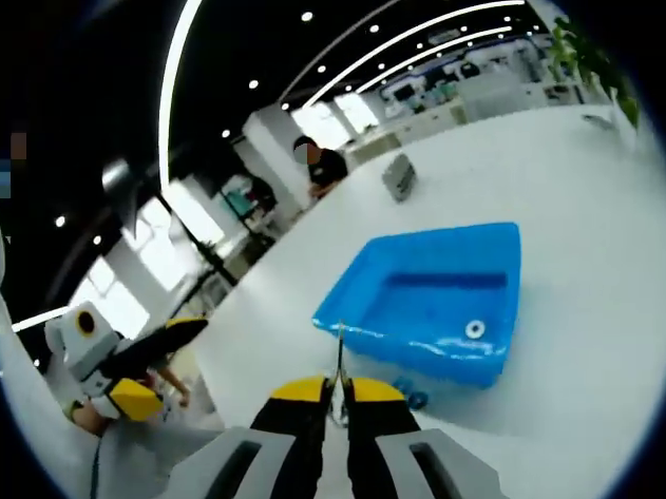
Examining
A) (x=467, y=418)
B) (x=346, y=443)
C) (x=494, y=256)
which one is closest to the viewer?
(x=467, y=418)

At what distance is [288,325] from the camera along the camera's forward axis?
32.3 centimetres

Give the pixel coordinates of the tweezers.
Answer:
[340,356]

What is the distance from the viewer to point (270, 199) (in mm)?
2478

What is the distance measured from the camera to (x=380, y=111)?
560.2 cm

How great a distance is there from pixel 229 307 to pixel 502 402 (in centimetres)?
63.8

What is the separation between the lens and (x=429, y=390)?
5.18 inches

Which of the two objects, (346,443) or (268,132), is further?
(268,132)

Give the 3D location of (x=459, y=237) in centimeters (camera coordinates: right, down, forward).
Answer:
(11.4, -1.2, 17.9)

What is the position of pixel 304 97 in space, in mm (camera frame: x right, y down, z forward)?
(-679, -3634, 4398)

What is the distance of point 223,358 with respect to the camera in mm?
362

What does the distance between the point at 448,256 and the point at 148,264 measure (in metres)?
4.301

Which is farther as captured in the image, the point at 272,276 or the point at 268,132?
the point at 268,132

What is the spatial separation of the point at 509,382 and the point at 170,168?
4548 millimetres

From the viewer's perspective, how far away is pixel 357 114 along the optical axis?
555.6 centimetres

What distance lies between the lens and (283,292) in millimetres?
433

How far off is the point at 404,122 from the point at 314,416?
9.319ft

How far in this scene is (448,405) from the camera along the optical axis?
113 mm
